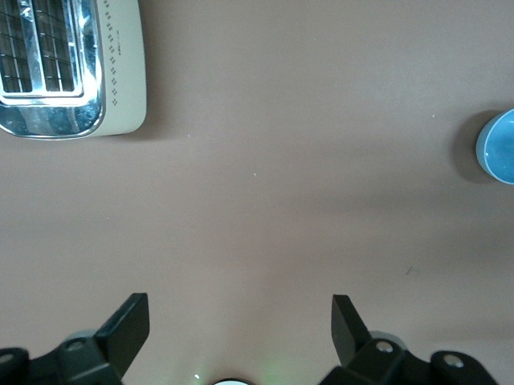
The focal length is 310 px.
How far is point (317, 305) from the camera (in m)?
0.650
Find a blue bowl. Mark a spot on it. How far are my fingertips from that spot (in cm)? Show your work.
Where the fingertips would meet: pixel (240, 313), depth ≈ 16.4 cm
Blue bowl: pixel (495, 144), depth ≈ 54.8 cm
Ahead = object depth - fingertip depth = 54.8 - 16.4 = 38.4 cm
Right of the fingertips ≈ 42.9 cm
Down from the fingertips ≈ -15.3 cm
Total distance = √(ahead² + right² + down²) = √(38.4² + 42.9² + (-15.3)²) = 59.6 cm
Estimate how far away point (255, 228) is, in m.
0.609
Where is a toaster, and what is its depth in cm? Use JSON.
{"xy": [74, 82], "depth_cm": 38.7}
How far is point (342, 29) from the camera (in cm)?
52.6
